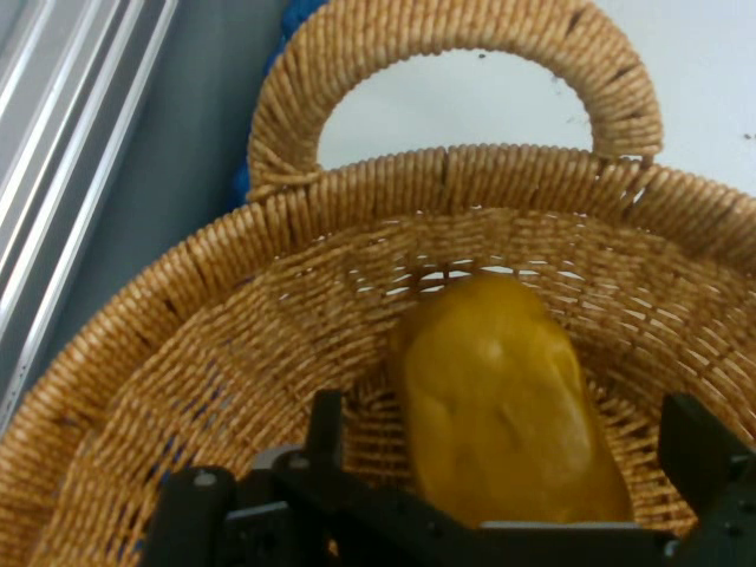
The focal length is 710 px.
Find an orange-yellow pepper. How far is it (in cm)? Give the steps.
Pixel: (503, 401)
Endpoints: (407, 452), (586, 384)
Size in pixels = sqrt((586 - 407)^2 + (452 - 384)^2) = 191 px
Physical size ≈ 5.0 cm
Depth = focal length * physical size / size in pixels = 710 * 5.0 / 191 = 18.6 cm
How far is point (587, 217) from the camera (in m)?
0.199
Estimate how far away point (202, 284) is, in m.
0.192
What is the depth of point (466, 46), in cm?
16.0
